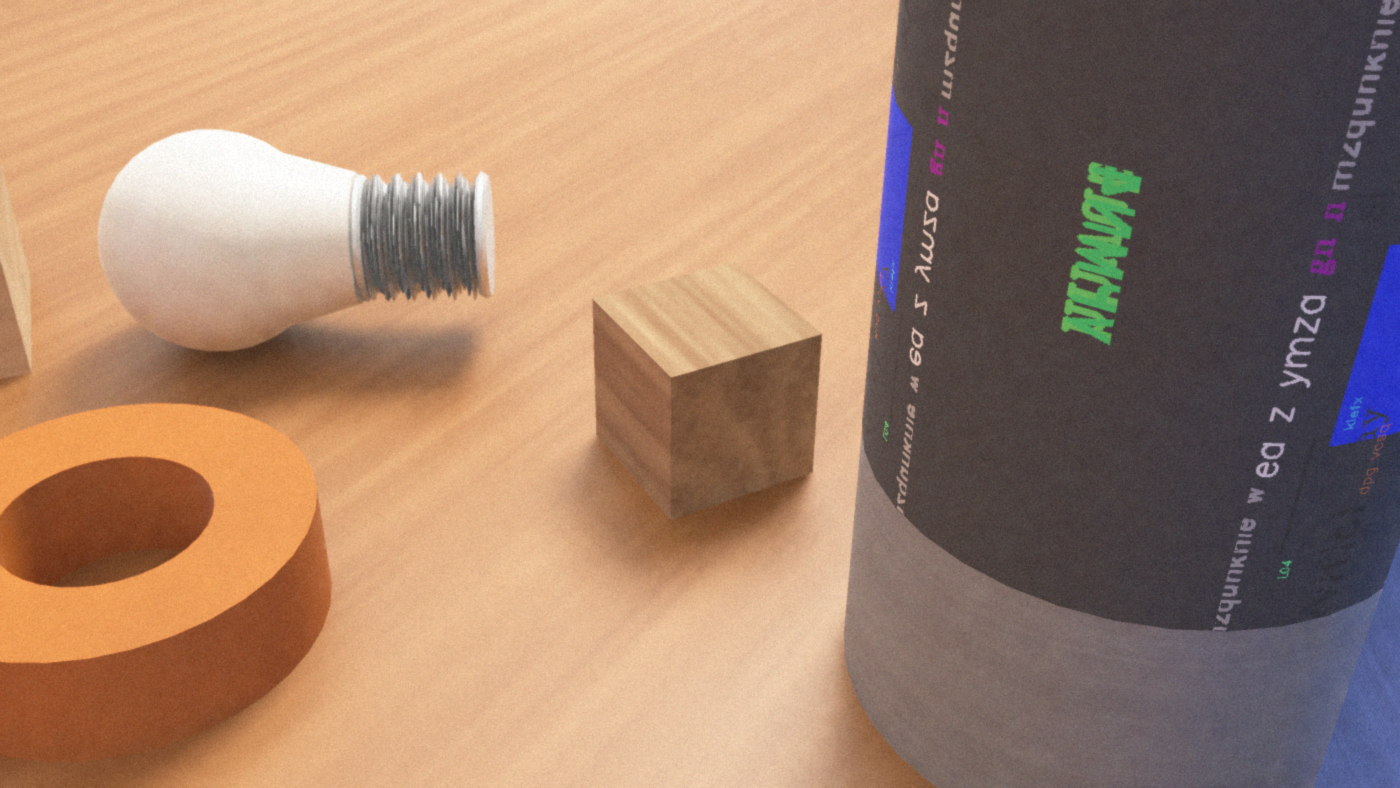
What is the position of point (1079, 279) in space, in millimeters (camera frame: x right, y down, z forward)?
(40, -12, 158)

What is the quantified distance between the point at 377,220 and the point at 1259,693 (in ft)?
0.59

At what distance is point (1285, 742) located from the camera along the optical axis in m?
0.19

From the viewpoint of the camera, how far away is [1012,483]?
0.18 meters

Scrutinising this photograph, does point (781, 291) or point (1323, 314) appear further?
point (781, 291)

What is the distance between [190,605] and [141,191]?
0.328 feet

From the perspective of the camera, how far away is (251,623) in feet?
0.70

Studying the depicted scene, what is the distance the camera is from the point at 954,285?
171 millimetres

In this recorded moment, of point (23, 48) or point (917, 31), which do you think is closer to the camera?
point (917, 31)

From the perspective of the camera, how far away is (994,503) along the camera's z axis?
179 millimetres

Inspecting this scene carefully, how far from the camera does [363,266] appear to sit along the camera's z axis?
0.947 ft

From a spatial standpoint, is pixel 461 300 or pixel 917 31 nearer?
pixel 917 31

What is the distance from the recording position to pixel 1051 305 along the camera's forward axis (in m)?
0.16

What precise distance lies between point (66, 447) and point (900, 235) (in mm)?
143

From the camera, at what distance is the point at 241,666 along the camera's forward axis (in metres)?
0.21

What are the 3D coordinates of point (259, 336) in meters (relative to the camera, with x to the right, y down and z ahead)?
(-0.086, -0.011, 0.291)

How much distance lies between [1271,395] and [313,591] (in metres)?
0.14
